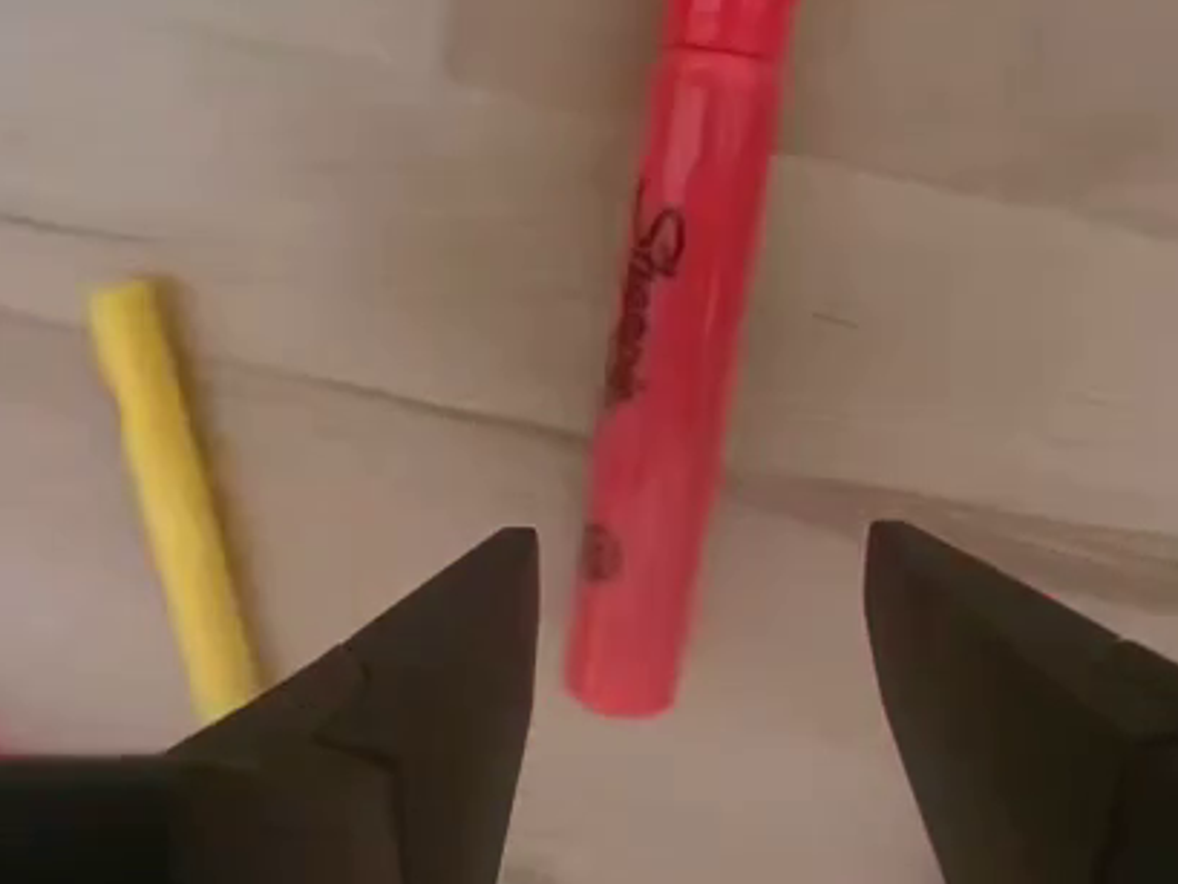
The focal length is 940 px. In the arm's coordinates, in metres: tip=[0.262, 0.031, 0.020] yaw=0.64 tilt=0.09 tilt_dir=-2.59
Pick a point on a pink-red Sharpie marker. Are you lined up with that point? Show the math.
Pink-red Sharpie marker: at (681, 283)
Where the gripper would land: (710, 492)
Gap right in the image: about -0.005 m
Gap up in the image: about 0.029 m
Image right, in the arm's axes = (cos(yaw), sin(yaw)) = (cos(0.64), sin(0.64)) = (0.802, 0.597)
Image up, in the arm's axes = (-sin(yaw), cos(yaw)) = (-0.597, 0.802)
Move = gap right * image right + gap up * image up = -0.005 * (0.802, 0.597) + 0.029 * (-0.597, 0.802) = (-0.021, 0.020) m
Goal = tip + move = (0.262, 0.031) + (-0.021, 0.020) = (0.241, 0.051) m
Distance to move = sqrt((-0.021)^2 + 0.020^2) = 0.029 m
Lined up (within 0.02 m)? 0.029 >= 0.02, so no
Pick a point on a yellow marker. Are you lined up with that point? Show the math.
Yellow marker: at (180, 496)
Where the gripper would land: (710, 492)
Gap right in the image: about -0.080 m
Gap up in the image: about -0.007 m
Image right, in the arm's axes = (cos(yaw), sin(yaw)) = (cos(0.64), sin(0.64)) = (0.802, 0.597)
Image up, in the arm's axes = (-sin(yaw), cos(yaw)) = (-0.597, 0.802)
Move = gap right * image right + gap up * image up = -0.080 * (0.802, 0.597) + (-0.007) * (-0.597, 0.802) = (-0.060, -0.053) m
Goal = tip + move = (0.262, 0.031) + (-0.060, -0.053) = (0.202, -0.022) m
Distance to move = sqrt((-0.060)^2 + (-0.053)^2) = 0.080 m
Lined up (within 0.02 m)? 0.080 >= 0.02, so no
